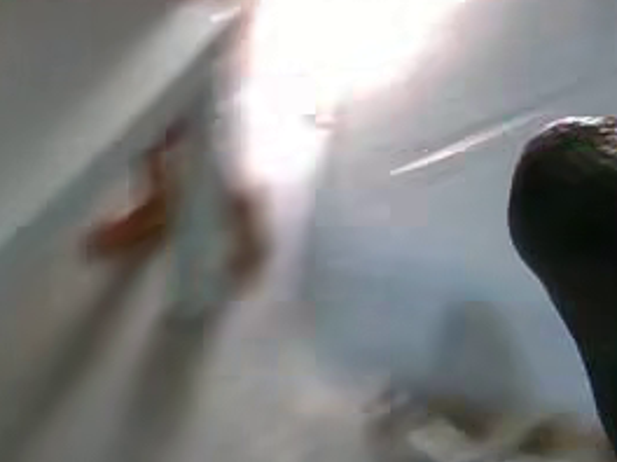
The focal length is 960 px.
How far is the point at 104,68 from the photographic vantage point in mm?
929

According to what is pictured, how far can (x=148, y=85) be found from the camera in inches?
36.13

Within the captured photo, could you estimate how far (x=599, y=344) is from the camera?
94 mm

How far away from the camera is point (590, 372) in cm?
9.8

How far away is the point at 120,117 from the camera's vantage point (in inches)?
34.31

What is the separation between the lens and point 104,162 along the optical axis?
0.842 meters

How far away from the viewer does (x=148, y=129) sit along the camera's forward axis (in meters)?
0.908
